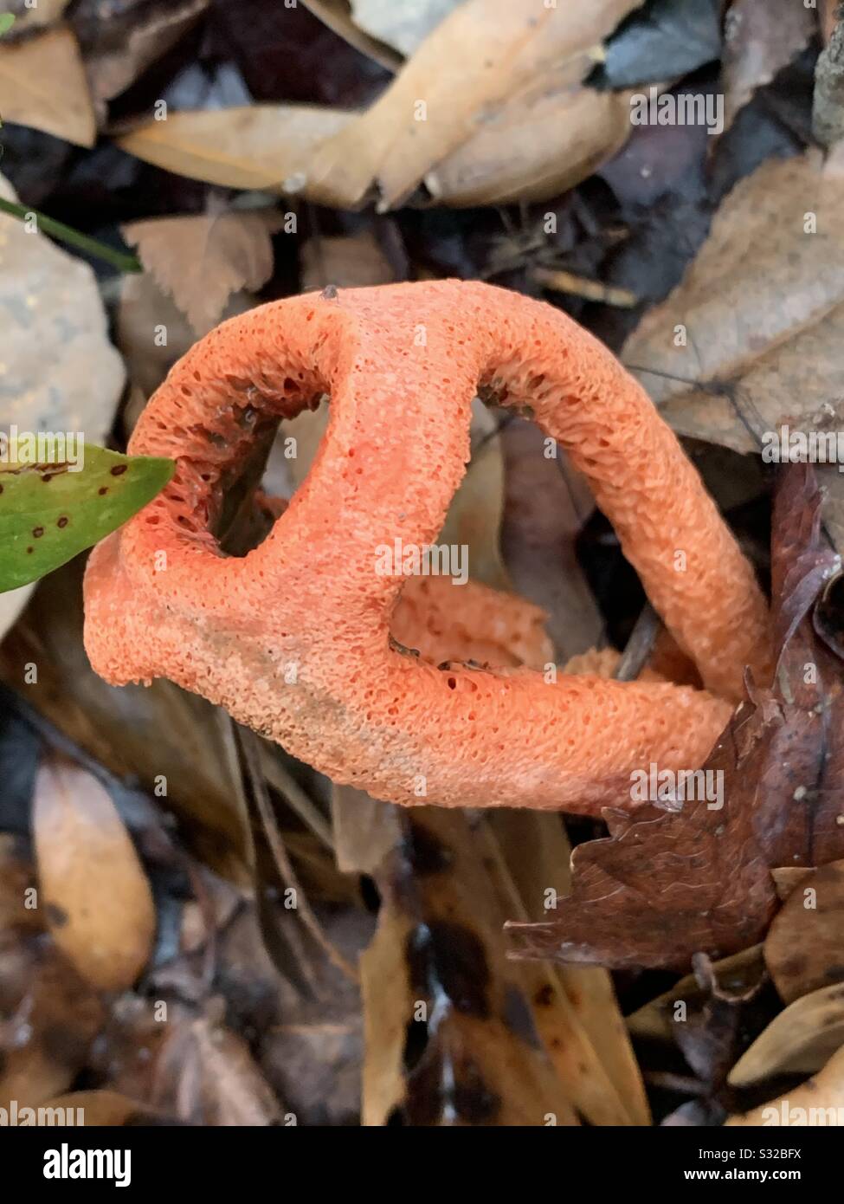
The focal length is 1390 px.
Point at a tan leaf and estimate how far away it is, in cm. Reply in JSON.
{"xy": [237, 144], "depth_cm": 18.5}
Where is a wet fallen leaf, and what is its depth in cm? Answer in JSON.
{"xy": [448, 996], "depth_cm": 17.8}
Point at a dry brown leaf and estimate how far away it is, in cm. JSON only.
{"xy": [566, 988], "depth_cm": 17.8}
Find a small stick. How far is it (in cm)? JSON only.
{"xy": [638, 645], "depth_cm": 17.7}
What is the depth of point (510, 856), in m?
0.183
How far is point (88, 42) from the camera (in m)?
0.182
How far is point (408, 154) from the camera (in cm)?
17.9
